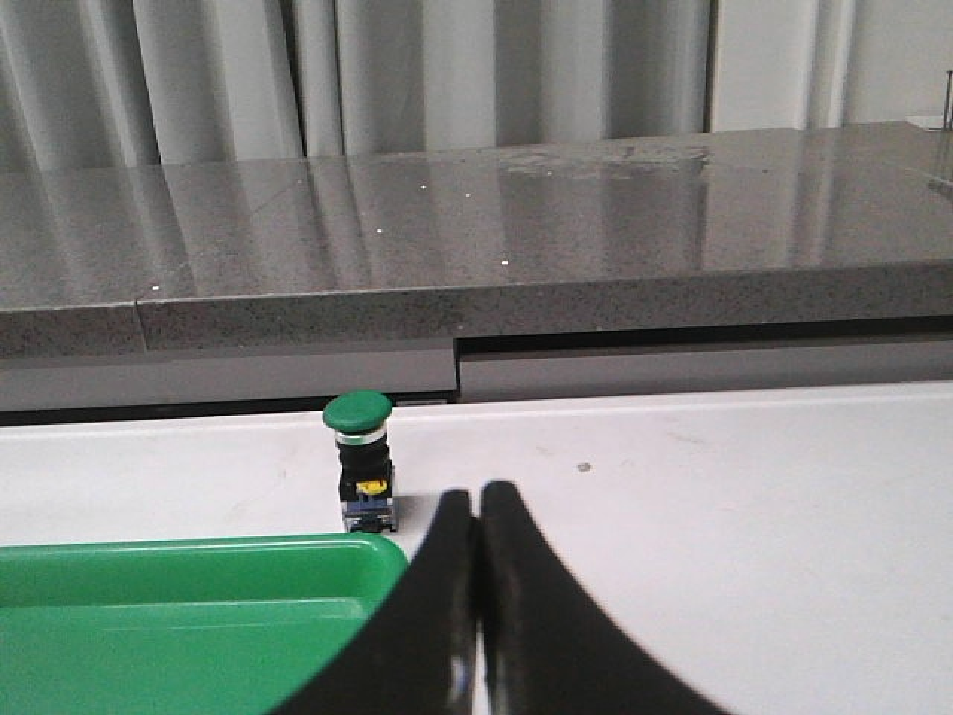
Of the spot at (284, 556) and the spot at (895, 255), the spot at (895, 255) is higher.
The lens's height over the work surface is 27.2 cm.
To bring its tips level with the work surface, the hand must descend 19.5 cm.
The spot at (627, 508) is 0.0 cm above the work surface.
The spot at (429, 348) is 4.8 cm above the work surface.
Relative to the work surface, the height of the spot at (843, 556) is 0.0 cm.
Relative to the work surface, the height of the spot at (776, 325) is 4.8 cm.
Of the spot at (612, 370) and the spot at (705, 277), the spot at (705, 277) is higher.
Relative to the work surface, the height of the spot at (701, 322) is 6.3 cm.
